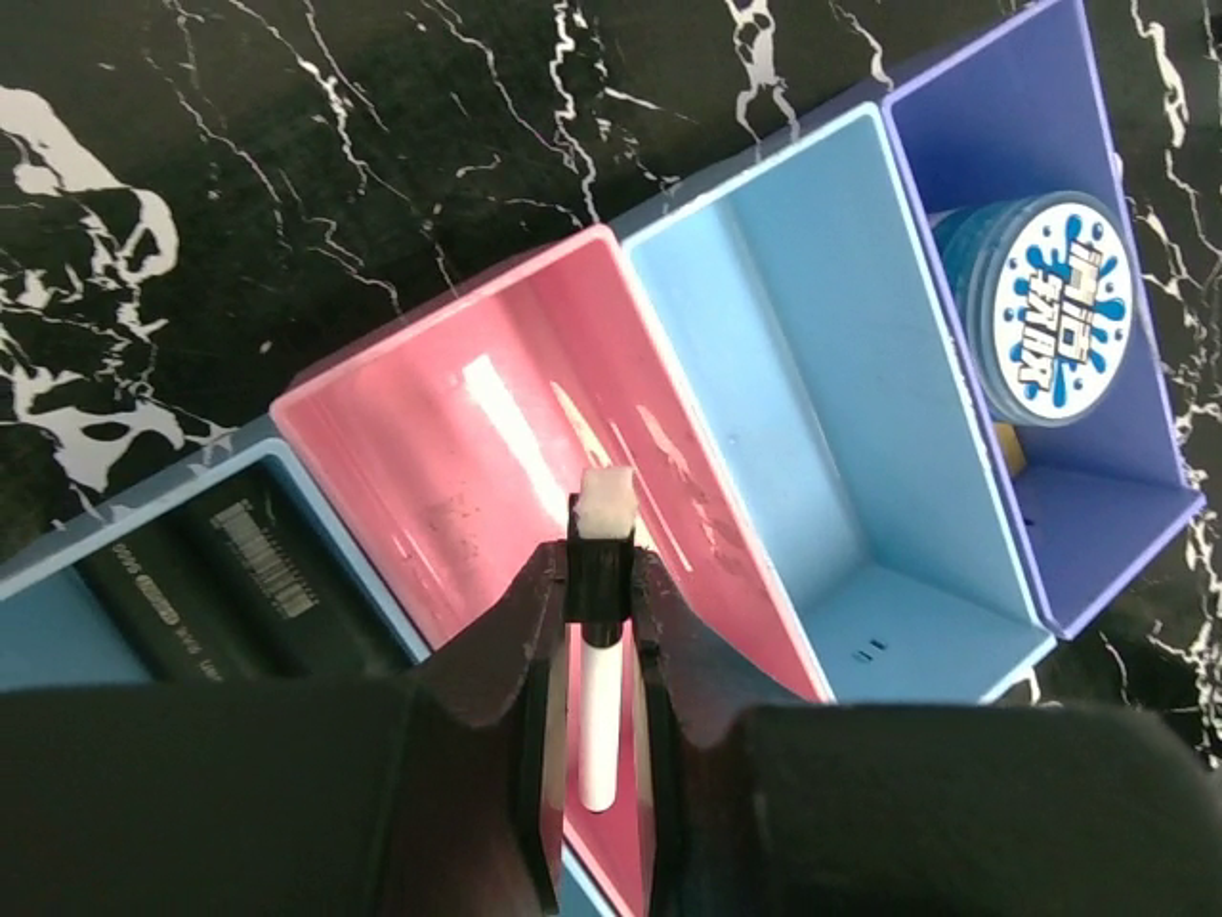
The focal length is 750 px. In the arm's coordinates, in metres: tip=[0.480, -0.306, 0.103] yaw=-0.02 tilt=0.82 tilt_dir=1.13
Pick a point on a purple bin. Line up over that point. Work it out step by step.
Purple bin: at (999, 119)
Where the gripper would land: (497, 495)
Gap right in the picture ≈ 0.144 m
Gap up in the picture ≈ 0.115 m
Picture right, in the arm's axes = (cos(yaw), sin(yaw)) = (cos(-0.02), sin(-0.02)) = (1.000, -0.020)
Picture up, in the arm's axes = (-sin(yaw), cos(yaw)) = (0.020, 1.000)
Move = gap right × picture right + gap up × picture up = 0.144 × (1.000, -0.020) + 0.115 × (0.020, 1.000) = (0.146, 0.112) m
Target = tip + move = (0.480, -0.306) + (0.146, 0.112) = (0.626, -0.194) m
Length of the move = √(0.146² + 0.112²) = 0.184 m
Already lined up (within 0.02 m)? 0.184 ≥ 0.02, so no
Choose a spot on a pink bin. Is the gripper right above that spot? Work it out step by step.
Pink bin: at (447, 434)
Where the gripper would land: (497, 495)
Gap right in the picture ≈ -0.014 m
Gap up in the picture ≈ 0.018 m
Picture right, in the arm's axes = (cos(yaw), sin(yaw)) = (cos(-0.02), sin(-0.02)) = (1.000, -0.020)
Picture up, in the arm's axes = (-sin(yaw), cos(yaw)) = (0.020, 1.000)
Move = gap right × picture right + gap up × picture up = -0.014 × (1.000, -0.020) + 0.018 × (0.020, 1.000) = (-0.014, 0.018) m
Target = tip + move = (0.480, -0.306) + (-0.014, 0.018) = (0.466, -0.288) m
Length of the move = √((-0.014)² + 0.018²) = 0.023 m
Lined up (within 0.02 m)? 0.023 ≥ 0.02, so no
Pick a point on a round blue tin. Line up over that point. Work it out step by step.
Round blue tin: at (1037, 266)
Where the gripper would land: (497, 495)
Gap right in the picture ≈ 0.128 m
Gap up in the picture ≈ 0.067 m
Picture right, in the arm's axes = (cos(yaw), sin(yaw)) = (cos(-0.02), sin(-0.02)) = (1.000, -0.020)
Picture up, in the arm's axes = (-sin(yaw), cos(yaw)) = (0.020, 1.000)
Move = gap right × picture right + gap up × picture up = 0.128 × (1.000, -0.020) + 0.067 × (0.020, 1.000) = (0.129, 0.064) m
Target = tip + move = (0.480, -0.306) + (0.129, 0.064) = (0.609, -0.242) m
Length of the move = √(0.129² + 0.064²) = 0.144 m
Already lined up (within 0.02 m)? 0.144 ≥ 0.02, so no
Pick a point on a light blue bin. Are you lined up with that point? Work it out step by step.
Light blue bin: at (783, 272)
Where the gripper would land: (497, 495)
Gap right in the picture ≈ 0.088 m
Gap up in the picture ≈ 0.069 m
Picture right, in the arm's axes = (cos(yaw), sin(yaw)) = (cos(-0.02), sin(-0.02)) = (1.000, -0.020)
Picture up, in the arm's axes = (-sin(yaw), cos(yaw)) = (0.020, 1.000)
Move = gap right × picture right + gap up × picture up = 0.088 × (1.000, -0.020) + 0.069 × (0.020, 1.000) = (0.089, 0.067) m
Target = tip + move = (0.480, -0.306) + (0.089, 0.067) = (0.569, -0.239) m
Length of the move = √(0.089² + 0.067²) = 0.111 m
Lined up (within 0.02 m)? 0.111 ≥ 0.02, so no
